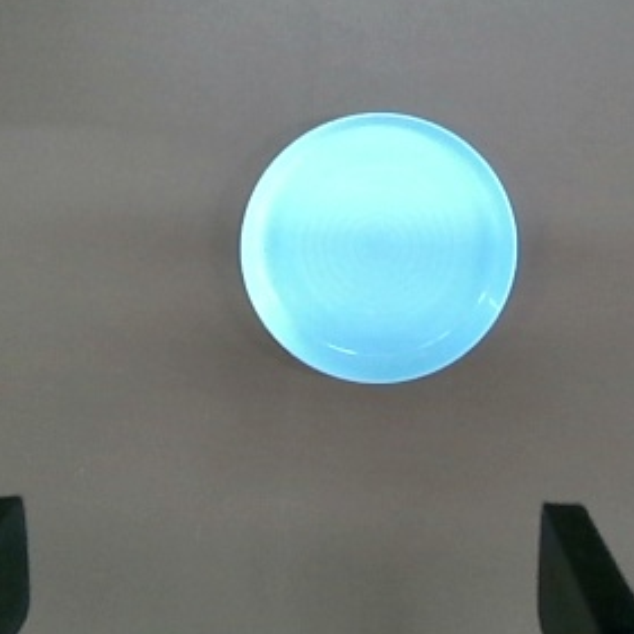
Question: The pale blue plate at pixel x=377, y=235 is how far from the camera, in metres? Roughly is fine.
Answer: 0.60

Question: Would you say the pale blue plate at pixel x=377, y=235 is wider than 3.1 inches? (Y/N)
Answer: Y.

